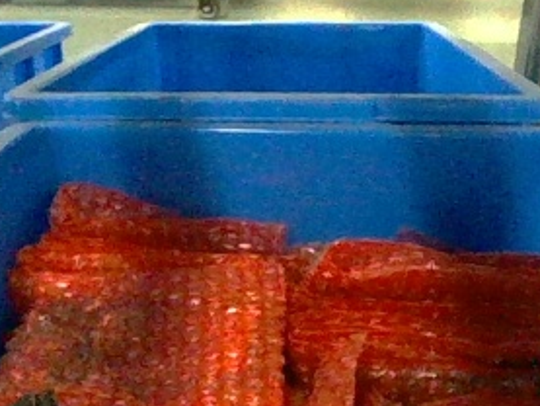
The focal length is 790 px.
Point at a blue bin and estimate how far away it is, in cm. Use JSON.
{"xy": [193, 73], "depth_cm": 92.5}
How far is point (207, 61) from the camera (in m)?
0.929
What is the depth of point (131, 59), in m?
0.793
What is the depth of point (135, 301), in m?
0.399
